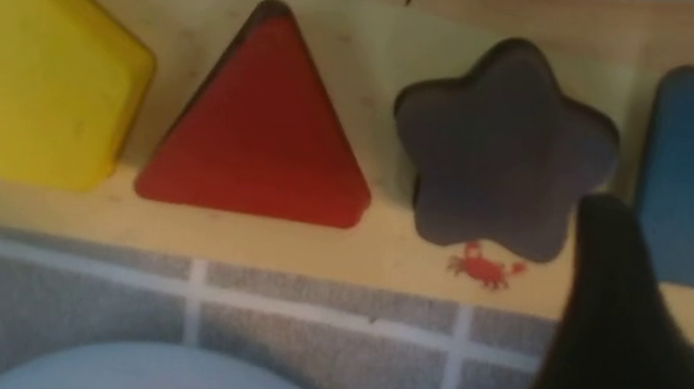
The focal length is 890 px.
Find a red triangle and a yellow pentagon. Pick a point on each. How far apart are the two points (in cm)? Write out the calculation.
Red triangle: at (260, 129), depth: about 14.6 cm
Yellow pentagon: at (61, 74), depth: about 14.4 cm
Difference in the image plane: about 3.3 cm
Depth difference = 14.6 - 14.4 = 0.2 cm
Total distance = sqrt(difference in the image plane^2 + depth difference^2) = sqrt(3.3^2 + 0.2^2) = 3.3 cm
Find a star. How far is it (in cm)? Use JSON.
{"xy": [505, 147], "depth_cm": 14.2}
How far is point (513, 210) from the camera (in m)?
0.145
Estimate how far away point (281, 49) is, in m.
0.143
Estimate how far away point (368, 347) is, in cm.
16.6
